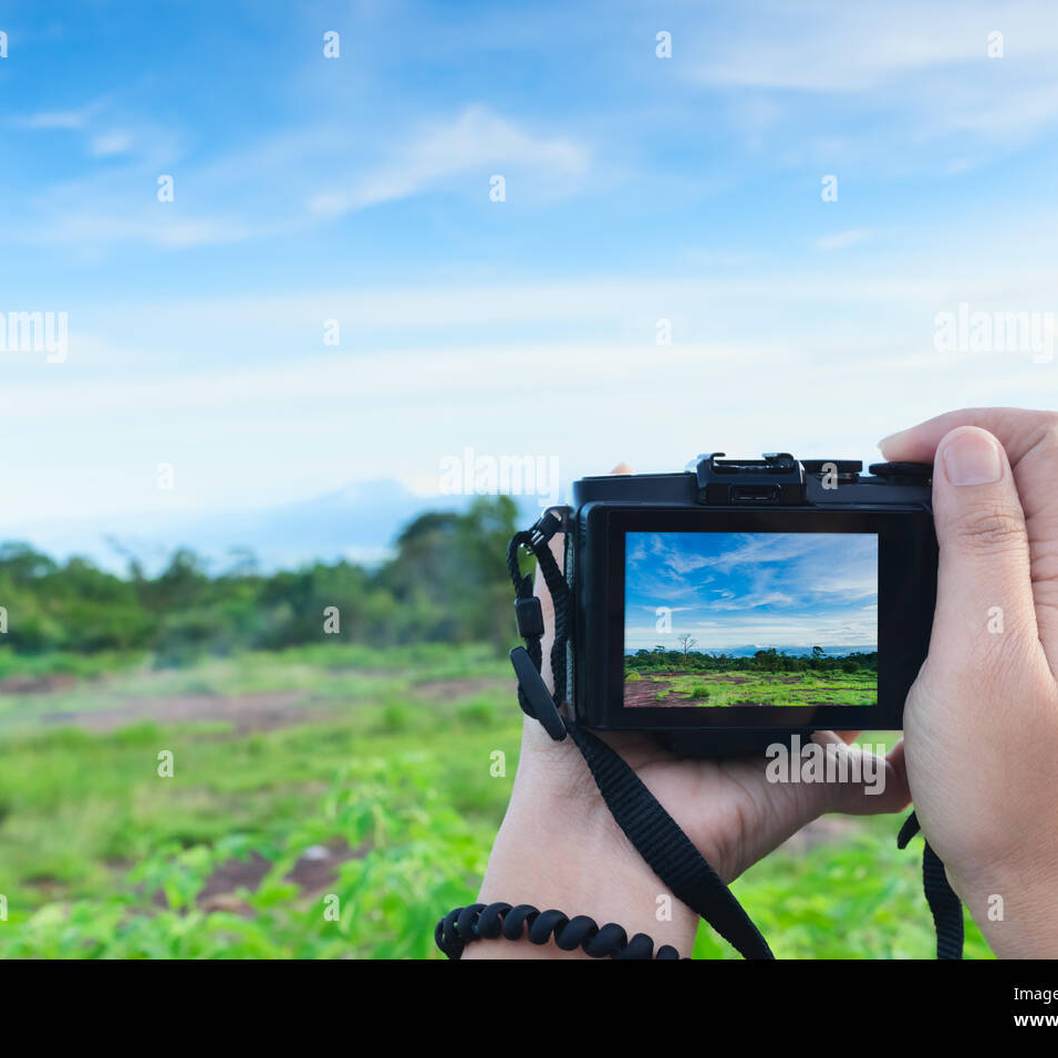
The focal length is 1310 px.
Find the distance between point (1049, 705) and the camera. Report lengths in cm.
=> about 36.1 cm
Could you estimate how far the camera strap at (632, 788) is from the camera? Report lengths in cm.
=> about 39.0 cm
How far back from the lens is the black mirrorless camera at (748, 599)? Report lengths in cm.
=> about 38.7 cm
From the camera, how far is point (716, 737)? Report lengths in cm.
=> about 39.9 cm
